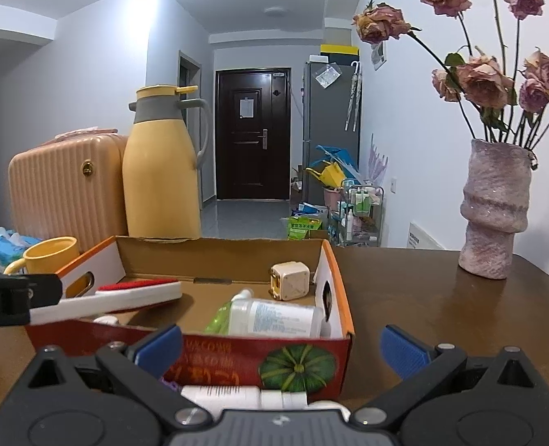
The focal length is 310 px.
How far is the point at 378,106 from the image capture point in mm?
2083

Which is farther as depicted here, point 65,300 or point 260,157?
point 260,157

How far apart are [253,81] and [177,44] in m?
1.59

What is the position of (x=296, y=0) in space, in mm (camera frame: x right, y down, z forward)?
(228, -2648, 2901)

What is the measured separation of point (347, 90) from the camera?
274.2 centimetres

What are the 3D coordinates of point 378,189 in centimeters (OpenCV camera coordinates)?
(67.4, -22.7, 191.8)

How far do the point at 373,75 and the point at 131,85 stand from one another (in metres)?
2.13

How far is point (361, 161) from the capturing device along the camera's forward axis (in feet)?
8.90

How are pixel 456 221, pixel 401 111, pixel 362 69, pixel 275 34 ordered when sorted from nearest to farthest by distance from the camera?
pixel 456 221 < pixel 401 111 < pixel 362 69 < pixel 275 34

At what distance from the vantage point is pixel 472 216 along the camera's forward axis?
45.0 cm

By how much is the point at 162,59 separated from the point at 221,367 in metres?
3.27

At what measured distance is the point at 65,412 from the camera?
0.145ft

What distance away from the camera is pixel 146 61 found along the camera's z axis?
2.39 m

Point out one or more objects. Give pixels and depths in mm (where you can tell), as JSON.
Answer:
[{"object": "table", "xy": [425, 287], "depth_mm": 420}, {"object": "cardboard box", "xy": [216, 363], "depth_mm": 212}, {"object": "clear bottle", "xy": [277, 320]}]

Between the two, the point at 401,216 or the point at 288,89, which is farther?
the point at 288,89

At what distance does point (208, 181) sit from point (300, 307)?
4.39 metres

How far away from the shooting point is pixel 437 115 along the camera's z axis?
1129 millimetres

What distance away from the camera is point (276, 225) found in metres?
3.54
